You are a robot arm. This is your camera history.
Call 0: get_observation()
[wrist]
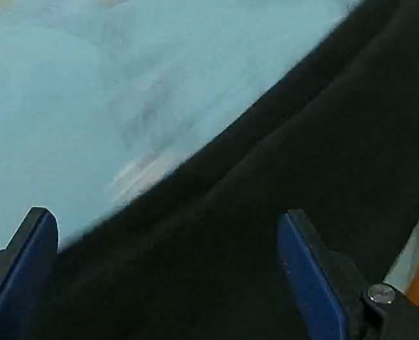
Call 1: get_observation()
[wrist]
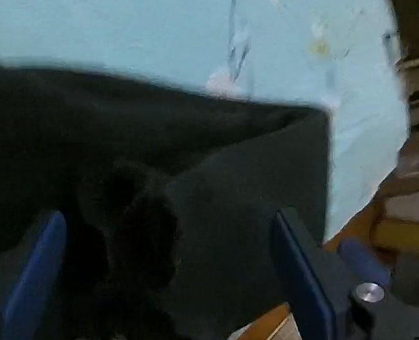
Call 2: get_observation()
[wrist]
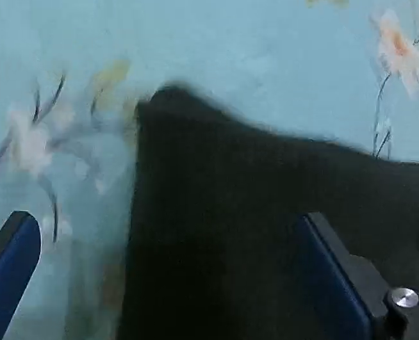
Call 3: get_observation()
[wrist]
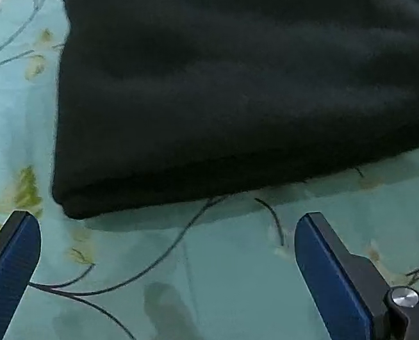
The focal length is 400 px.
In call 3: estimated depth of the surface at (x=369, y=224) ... 7.7 inches
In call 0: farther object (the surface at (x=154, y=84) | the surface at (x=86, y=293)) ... the surface at (x=154, y=84)
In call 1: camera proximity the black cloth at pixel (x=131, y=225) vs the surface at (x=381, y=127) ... the black cloth at pixel (x=131, y=225)
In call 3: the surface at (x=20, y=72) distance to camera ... 9.4 inches
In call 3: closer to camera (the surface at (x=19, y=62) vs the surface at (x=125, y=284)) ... the surface at (x=125, y=284)
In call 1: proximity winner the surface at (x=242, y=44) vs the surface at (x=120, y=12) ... the surface at (x=120, y=12)
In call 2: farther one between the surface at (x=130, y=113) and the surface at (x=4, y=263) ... the surface at (x=130, y=113)
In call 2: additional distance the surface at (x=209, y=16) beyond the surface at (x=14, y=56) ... 2.8 inches
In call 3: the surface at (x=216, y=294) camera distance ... 7.0 inches
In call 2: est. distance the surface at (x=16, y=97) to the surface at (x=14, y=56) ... 0.8 inches
